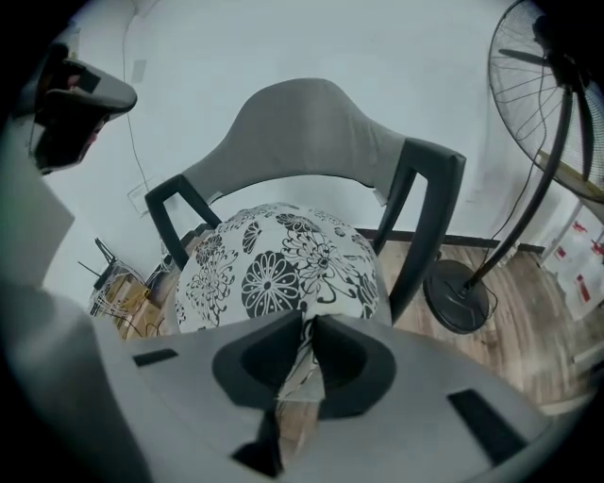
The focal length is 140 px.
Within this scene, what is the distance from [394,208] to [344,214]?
617 mm

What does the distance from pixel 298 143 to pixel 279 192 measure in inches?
20.58

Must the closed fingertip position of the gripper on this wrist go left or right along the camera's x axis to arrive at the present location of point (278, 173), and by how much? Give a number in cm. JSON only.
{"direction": "left", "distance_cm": 7.4}

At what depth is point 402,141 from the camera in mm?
171

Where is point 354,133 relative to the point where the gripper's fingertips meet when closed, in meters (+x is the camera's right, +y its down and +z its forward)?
(0.115, -0.292, 0.160)

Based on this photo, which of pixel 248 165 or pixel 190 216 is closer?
pixel 248 165

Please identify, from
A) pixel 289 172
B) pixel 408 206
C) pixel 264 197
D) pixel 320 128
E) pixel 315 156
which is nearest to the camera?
pixel 320 128

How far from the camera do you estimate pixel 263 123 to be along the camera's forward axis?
0.318m

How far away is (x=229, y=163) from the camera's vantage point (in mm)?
347

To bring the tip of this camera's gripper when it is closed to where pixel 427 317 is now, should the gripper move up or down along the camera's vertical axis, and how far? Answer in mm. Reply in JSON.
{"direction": "down", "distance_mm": 319}

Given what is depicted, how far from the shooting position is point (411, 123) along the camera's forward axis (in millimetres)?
427

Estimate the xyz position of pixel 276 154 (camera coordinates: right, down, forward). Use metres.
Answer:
(-0.085, -0.244, 0.364)

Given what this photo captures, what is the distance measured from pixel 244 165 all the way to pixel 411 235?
91.8 centimetres

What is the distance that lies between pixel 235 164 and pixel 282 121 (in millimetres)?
178

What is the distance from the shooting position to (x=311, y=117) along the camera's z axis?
29.4 cm

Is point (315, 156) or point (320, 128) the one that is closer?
point (320, 128)

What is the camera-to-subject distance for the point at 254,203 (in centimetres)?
94.0

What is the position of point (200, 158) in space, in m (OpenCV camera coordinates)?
(-0.720, -0.555, 0.764)

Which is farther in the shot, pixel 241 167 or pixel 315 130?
pixel 241 167

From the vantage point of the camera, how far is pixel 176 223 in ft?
3.416

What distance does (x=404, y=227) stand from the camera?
76.9 cm

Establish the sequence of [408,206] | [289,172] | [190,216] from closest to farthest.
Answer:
[289,172], [408,206], [190,216]

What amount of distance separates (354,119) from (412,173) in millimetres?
200

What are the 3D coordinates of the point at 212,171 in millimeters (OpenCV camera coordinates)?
(-255, -189, 327)

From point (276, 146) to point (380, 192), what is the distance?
0.301m

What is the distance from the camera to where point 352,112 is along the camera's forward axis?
252 mm

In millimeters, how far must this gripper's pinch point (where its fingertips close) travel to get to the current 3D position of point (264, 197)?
891
